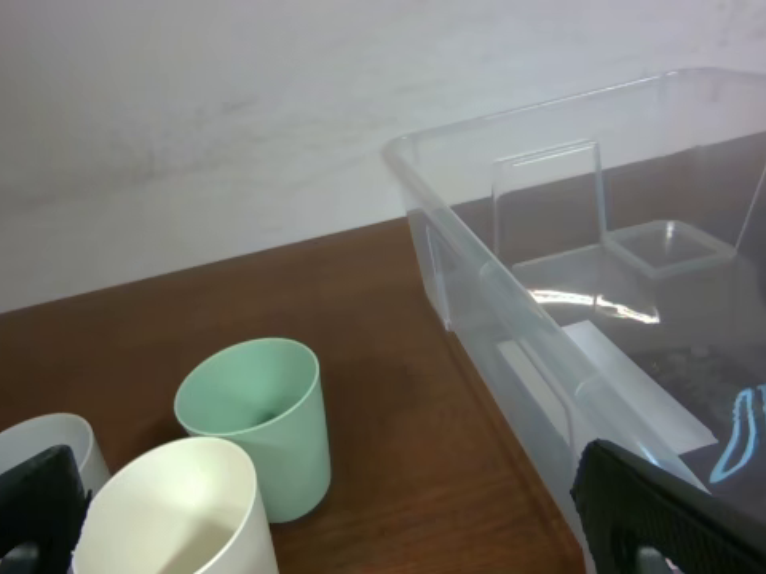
Input: From where this photo was taken, how far away is the outer cup at [176, 520]?
Output: About 10.1 inches.
Input: Determine the lateral and vertical displacement of the end effector required to align it with the outer cup at [176, 520] in the end effector's frame.
Output: Move 3.1 inches to the left and 5.6 inches down to align with the outer cup at [176, 520].
Input: How far in the gripper's pointing direction does the green cup at [249, 393] lie beyond the fingertips?
Output: 7.4 inches along the approach axis.
Input: Would a move to the left bring the gripper in line with the green cup at [249, 393]? Return a boolean.
Output: true
